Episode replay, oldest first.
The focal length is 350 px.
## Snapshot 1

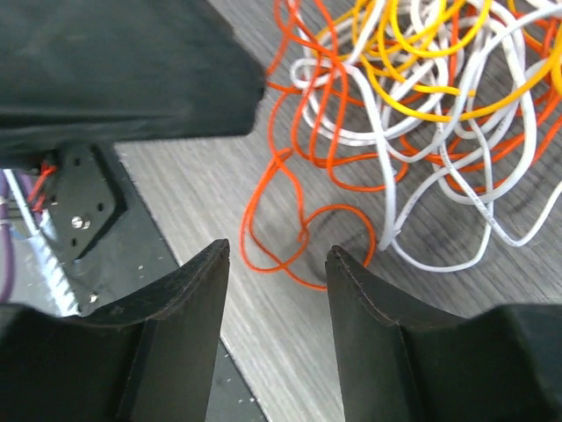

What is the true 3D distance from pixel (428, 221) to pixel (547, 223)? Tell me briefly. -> roughly 3.9 cm
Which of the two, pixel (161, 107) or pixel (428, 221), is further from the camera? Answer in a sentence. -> Pixel (428, 221) is the more distant one.
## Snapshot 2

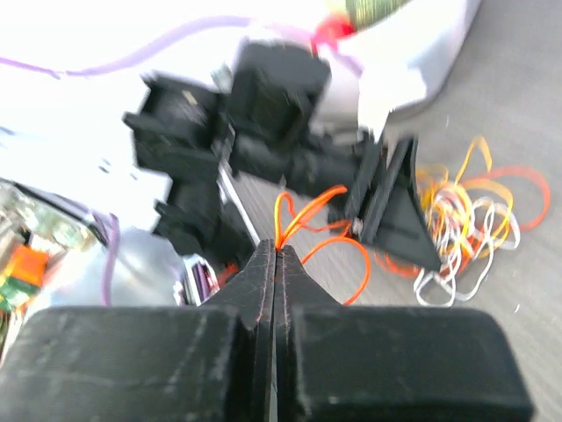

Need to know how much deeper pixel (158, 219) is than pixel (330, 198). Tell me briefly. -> Just about 7.6 cm.
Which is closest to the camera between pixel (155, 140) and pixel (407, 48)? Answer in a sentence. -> I'd say pixel (155, 140).
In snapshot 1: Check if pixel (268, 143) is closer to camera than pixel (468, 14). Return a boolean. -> false
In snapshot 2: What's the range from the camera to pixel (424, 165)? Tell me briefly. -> Estimated at 40.8 cm.
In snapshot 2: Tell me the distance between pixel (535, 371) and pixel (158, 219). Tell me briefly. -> 36.7 cm
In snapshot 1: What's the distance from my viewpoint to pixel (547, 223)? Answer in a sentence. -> It's 11.8 cm away.
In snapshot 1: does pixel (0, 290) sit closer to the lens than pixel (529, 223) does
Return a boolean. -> false
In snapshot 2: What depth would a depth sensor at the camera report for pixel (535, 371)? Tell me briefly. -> Somewhere near 26.0 cm.
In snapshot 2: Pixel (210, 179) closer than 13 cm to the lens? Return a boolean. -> false
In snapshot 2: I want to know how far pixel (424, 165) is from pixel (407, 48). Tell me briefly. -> Estimated: 13.2 cm.
